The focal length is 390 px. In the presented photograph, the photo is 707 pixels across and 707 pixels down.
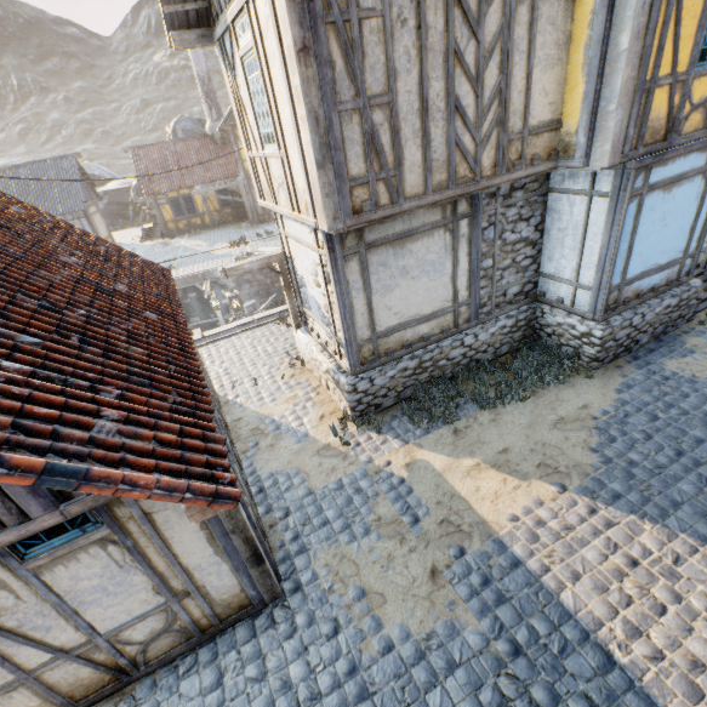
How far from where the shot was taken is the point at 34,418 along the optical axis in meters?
2.66

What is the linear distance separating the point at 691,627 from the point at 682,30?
8179mm

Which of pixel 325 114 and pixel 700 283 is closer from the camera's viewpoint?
pixel 325 114

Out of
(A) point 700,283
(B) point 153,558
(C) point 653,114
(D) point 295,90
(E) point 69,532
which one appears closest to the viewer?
(E) point 69,532

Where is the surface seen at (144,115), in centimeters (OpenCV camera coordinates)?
(-4168, -4725, 7840)

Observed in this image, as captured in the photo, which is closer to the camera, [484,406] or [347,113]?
[347,113]

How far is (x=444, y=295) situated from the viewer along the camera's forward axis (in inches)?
317

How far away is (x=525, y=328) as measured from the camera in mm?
9327

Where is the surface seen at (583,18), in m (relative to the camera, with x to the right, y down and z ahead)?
(3.44, -4.99, 6.05)

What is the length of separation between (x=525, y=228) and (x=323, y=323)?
15.4 ft

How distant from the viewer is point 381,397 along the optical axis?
813 cm

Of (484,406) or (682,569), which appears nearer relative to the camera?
(682,569)

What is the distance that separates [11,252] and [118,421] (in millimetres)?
3659

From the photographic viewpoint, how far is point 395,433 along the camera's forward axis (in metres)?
7.67

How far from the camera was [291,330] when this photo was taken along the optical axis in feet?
40.4

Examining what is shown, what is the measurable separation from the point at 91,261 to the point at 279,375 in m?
4.88

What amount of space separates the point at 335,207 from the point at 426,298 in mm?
2956

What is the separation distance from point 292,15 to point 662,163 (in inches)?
259

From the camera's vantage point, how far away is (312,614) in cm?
501

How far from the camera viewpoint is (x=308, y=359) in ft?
32.1

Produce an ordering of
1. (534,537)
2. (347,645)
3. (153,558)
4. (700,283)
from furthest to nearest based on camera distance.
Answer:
1. (700,283)
2. (534,537)
3. (347,645)
4. (153,558)

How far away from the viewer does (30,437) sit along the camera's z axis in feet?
8.27

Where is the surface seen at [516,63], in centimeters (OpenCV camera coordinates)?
(244, -434, 604)
